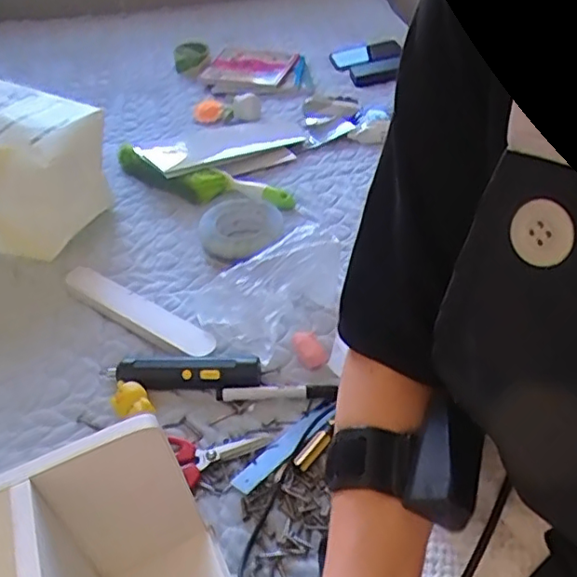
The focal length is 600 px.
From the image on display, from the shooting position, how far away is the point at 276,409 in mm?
655

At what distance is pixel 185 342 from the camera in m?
0.709

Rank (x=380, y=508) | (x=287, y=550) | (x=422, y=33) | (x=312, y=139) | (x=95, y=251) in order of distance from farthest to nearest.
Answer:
1. (x=312, y=139)
2. (x=95, y=251)
3. (x=287, y=550)
4. (x=380, y=508)
5. (x=422, y=33)

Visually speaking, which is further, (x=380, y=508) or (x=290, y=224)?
(x=290, y=224)

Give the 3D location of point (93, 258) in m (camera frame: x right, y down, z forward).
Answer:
(-0.270, -0.042, 0.838)

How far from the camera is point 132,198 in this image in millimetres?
965

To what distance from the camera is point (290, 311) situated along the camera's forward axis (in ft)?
2.445

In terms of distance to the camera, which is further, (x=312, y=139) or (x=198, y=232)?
(x=312, y=139)

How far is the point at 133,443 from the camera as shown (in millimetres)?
374

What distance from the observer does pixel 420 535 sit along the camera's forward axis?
0.333 metres

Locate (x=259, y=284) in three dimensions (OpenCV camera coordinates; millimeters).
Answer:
(-34, -5, 709)

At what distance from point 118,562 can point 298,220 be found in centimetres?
57.6

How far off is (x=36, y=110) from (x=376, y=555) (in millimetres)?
787

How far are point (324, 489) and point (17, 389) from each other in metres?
0.363

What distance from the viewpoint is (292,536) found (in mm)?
544

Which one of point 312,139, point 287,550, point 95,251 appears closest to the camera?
point 287,550

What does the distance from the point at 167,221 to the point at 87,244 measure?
134 mm

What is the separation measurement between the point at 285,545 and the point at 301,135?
0.780 m

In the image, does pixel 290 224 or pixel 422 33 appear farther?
pixel 290 224

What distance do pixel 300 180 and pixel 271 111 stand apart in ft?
0.804

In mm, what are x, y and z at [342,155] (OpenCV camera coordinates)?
(96, -233, 1060)

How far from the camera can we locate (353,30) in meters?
1.416

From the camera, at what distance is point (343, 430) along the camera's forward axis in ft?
1.177
